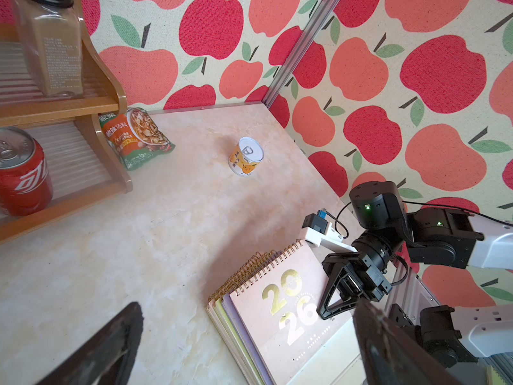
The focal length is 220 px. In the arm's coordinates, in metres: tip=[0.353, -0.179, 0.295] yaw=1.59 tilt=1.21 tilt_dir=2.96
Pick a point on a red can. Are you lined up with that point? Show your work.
Red can: at (8, 170)
Going straight down, the gripper lands at: (147, 356)
Gap right in the image ≈ -0.194 m
Gap up in the image ≈ 0.137 m
Image right, in the arm's axes = (cos(yaw), sin(yaw)) = (cos(1.59), sin(1.59)) = (-0.019, 1.000)
Image up, in the arm's axes = (-sin(yaw), cos(yaw)) = (-1.000, -0.019)
Move = gap right * image right + gap up * image up = -0.194 * (-0.019, 1.000) + 0.137 * (-1.000, -0.019) = (-0.133, -0.197) m
New position = tip + move = (0.353, -0.179) + (-0.133, -0.197) = (0.220, -0.376) m
Length of the move = sqrt((-0.133)^2 + (-0.197)^2) = 0.238 m
Lined up (within 0.02 m)? 0.238 >= 0.02, so no
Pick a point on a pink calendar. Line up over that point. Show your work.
Pink calendar: at (293, 337)
Going straight down, the gripper lands at: (147, 356)
Gap right in the image ≈ 0.183 m
Gap up in the image ≈ 0.020 m
Image right, in the arm's axes = (cos(yaw), sin(yaw)) = (cos(1.59), sin(1.59)) = (-0.019, 1.000)
Image up, in the arm's axes = (-sin(yaw), cos(yaw)) = (-1.000, -0.019)
Move = gap right * image right + gap up * image up = 0.183 * (-0.019, 1.000) + 0.020 * (-1.000, -0.019) = (-0.023, 0.183) m
New position = tip + move = (0.353, -0.179) + (-0.023, 0.183) = (0.330, 0.004) m
Length of the move = sqrt((-0.023)^2 + 0.183^2) = 0.184 m
Lined up before moving (within 0.02 m)? 0.184 >= 0.02, so no
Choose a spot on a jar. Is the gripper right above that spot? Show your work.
Jar: at (51, 50)
Going straight down, the gripper lands at: (147, 356)
Gap right in the image ≈ -0.182 m
Gap up in the image ≈ 0.216 m
Image right, in the arm's axes = (cos(yaw), sin(yaw)) = (cos(1.59), sin(1.59)) = (-0.019, 1.000)
Image up, in the arm's axes = (-sin(yaw), cos(yaw)) = (-1.000, -0.019)
Move = gap right * image right + gap up * image up = -0.182 * (-0.019, 1.000) + 0.216 * (-1.000, -0.019) = (-0.213, -0.186) m
New position = tip + move = (0.353, -0.179) + (-0.213, -0.186) = (0.140, -0.365) m
Length of the move = sqrt((-0.213)^2 + (-0.186)^2) = 0.283 m
Lined up (within 0.02 m)? 0.283 >= 0.02, so no
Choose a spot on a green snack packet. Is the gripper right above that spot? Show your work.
Green snack packet: at (138, 136)
Going straight down, the gripper lands at: (147, 356)
Gap right in the image ≈ -0.114 m
Gap up in the image ≈ 0.330 m
Image right, in the arm's axes = (cos(yaw), sin(yaw)) = (cos(1.59), sin(1.59)) = (-0.019, 1.000)
Image up, in the arm's axes = (-sin(yaw), cos(yaw)) = (-1.000, -0.019)
Move = gap right * image right + gap up * image up = -0.114 * (-0.019, 1.000) + 0.330 * (-1.000, -0.019) = (-0.328, -0.120) m
New position = tip + move = (0.353, -0.179) + (-0.328, -0.120) = (0.025, -0.299) m
Length of the move = sqrt((-0.328)^2 + (-0.120)^2) = 0.349 m
Lined up (within 0.02 m)? 0.349 >= 0.02, so no
